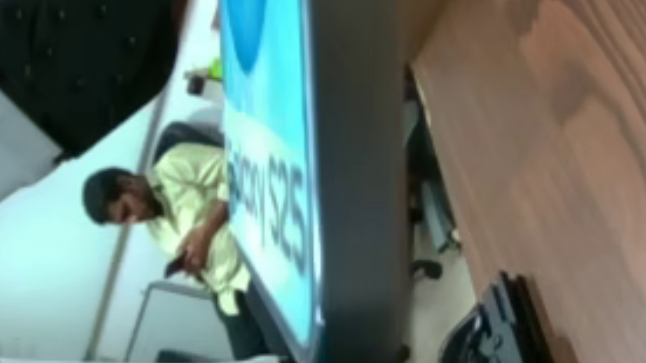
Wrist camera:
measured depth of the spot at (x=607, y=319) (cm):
43.2
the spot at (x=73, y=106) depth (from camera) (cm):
26.1
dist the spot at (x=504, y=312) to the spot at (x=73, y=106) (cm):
33.6
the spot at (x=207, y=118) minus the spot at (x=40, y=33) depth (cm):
227.7
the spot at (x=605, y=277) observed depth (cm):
44.3
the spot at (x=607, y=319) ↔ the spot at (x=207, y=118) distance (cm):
218.3
